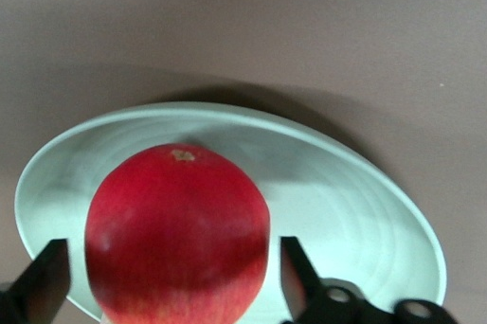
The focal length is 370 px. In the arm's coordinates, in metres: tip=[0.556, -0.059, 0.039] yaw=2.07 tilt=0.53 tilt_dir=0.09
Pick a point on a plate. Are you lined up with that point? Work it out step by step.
Plate: pixel (362, 233)
Going straight down, the gripper lands at: (193, 187)
Gap right in the image ≈ 0.084 m
Gap up in the image ≈ -0.006 m
Image right, in the arm's axes = (cos(yaw), sin(yaw)) = (cos(2.07), sin(2.07)) = (-0.479, 0.878)
Image up, in the arm's axes = (-sin(yaw), cos(yaw)) = (-0.878, -0.479)
Move = gap right * image right + gap up * image up = 0.084 * (-0.479, 0.878) + (-0.006) * (-0.878, -0.479) = (-0.035, 0.077) m
Goal = tip + move = (0.556, -0.059) + (-0.035, 0.077) = (0.521, 0.018) m
Length of the move = sqrt((-0.035)^2 + 0.077^2) = 0.085 m
Lined up (within 0.02 m)? 0.085 >= 0.02, so no
